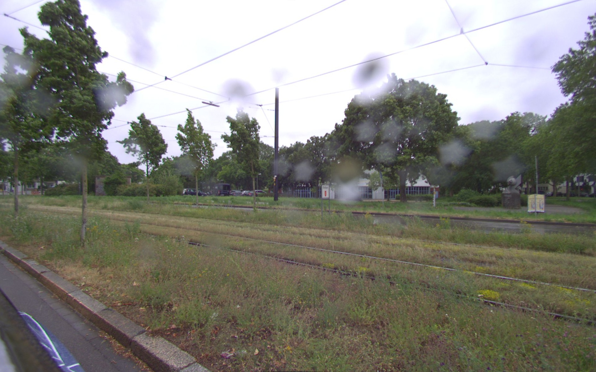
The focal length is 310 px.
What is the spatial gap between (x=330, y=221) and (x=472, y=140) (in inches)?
903

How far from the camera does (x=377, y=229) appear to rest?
35.4 ft

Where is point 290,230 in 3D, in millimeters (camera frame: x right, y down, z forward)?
(-108, 1608, 11247)

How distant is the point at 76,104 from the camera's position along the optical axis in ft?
23.2

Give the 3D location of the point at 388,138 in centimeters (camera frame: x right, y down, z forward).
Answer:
(845, -399, 2740)

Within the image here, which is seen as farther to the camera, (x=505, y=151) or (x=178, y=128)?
(x=505, y=151)

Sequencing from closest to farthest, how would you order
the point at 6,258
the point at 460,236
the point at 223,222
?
the point at 6,258, the point at 460,236, the point at 223,222

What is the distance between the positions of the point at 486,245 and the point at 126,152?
2374 cm

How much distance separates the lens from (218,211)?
18213 millimetres

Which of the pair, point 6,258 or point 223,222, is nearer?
point 6,258

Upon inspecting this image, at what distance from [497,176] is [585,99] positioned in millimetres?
18127

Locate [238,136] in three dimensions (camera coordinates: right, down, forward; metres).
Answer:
(-3.06, -2.62, 17.18)

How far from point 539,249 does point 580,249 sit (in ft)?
2.41

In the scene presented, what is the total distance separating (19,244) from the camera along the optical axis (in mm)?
7339

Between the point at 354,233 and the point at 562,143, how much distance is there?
118 feet

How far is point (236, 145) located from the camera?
17.2 metres

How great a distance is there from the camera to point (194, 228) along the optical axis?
38.4 ft

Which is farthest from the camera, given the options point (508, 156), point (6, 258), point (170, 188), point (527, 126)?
point (527, 126)

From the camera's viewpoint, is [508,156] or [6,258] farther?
[508,156]

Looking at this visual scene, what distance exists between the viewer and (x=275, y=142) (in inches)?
1216

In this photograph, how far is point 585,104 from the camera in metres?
29.7

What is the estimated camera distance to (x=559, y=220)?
13.4 meters

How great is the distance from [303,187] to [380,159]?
2849 cm
